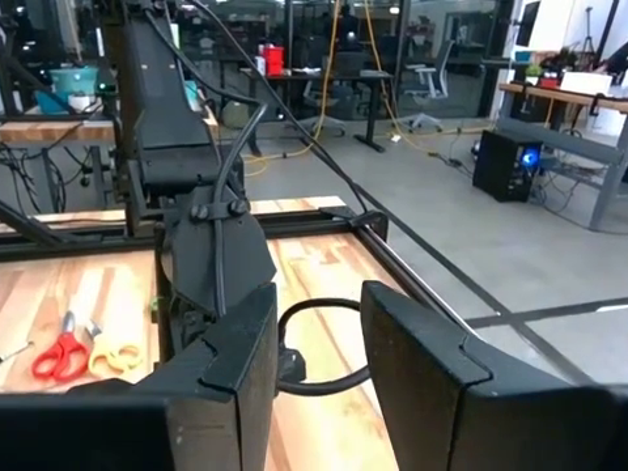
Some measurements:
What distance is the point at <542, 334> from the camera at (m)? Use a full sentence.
The distance between the lens and the point at <542, 334> is 2.00 m.

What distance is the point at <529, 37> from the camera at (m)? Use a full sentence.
The distance between the lens and the point at <529, 37> is 4.35 m.

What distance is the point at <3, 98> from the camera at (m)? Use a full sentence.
The distance between the lens and the point at <3, 98> is 1.52 m.

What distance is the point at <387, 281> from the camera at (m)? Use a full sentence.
The distance between the lens and the point at <387, 281> is 0.64 m.

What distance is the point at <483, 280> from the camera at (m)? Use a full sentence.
The distance between the lens and the point at <483, 280> is 2.40 m.

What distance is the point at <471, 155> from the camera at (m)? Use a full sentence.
The distance between the lens and the point at <471, 155> is 4.66 m.

